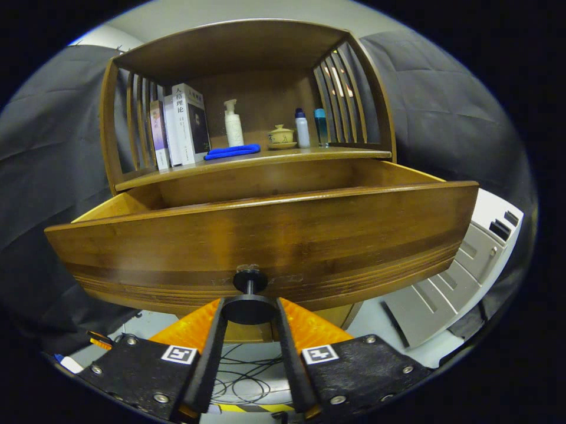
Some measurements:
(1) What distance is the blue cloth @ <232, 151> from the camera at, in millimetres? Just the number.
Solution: 444
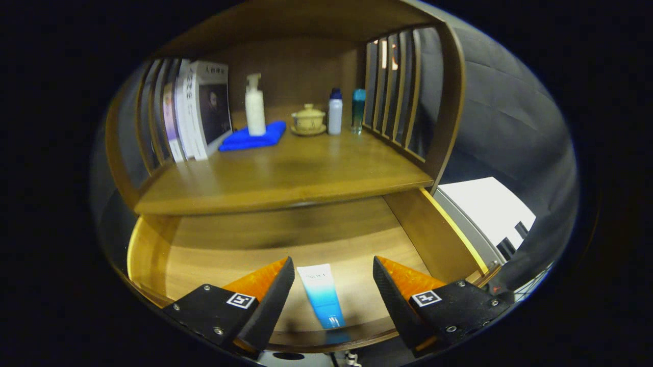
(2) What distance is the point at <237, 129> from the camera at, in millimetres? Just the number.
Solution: 396
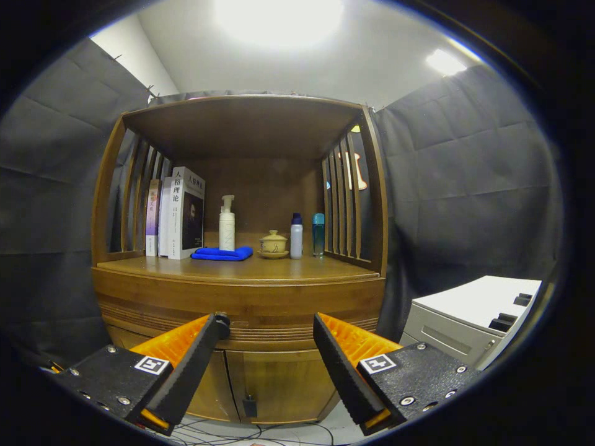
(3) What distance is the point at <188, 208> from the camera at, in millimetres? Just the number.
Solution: 464
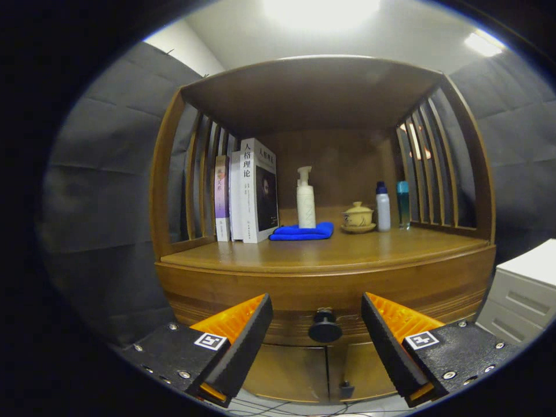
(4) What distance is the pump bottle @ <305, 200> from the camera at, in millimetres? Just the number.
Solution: 448
